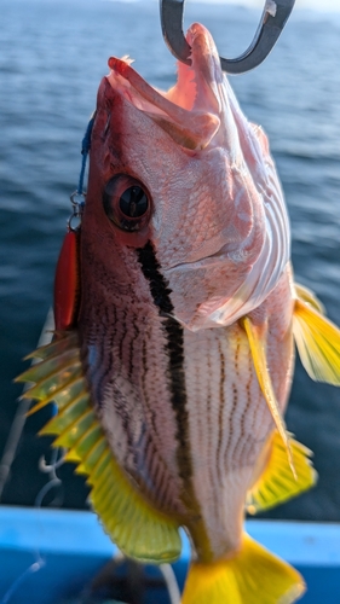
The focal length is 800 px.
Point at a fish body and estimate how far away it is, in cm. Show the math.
Position in the image: (184, 294)
Endpoints: (191, 29), (206, 555)
Apparent size = sqrt((206 - 191)^2 + (555 - 29)^2) = 526 px
True size ≈ 18.0 cm
Depth = focal length * true size / apparent size = 800 * 18.0 / 526 = 27.4 cm
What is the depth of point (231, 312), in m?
0.27
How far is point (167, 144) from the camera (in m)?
0.25
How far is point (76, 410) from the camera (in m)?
0.29
